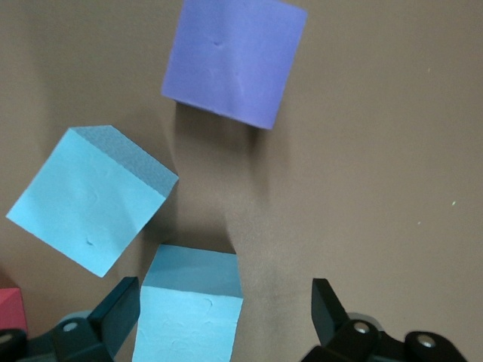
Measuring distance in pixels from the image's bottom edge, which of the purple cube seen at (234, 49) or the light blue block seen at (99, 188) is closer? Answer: the light blue block
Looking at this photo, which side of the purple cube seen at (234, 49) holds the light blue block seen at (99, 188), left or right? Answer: left
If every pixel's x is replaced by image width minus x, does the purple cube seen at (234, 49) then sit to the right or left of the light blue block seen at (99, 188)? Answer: left
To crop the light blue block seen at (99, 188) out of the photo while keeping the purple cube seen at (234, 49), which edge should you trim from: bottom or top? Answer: bottom
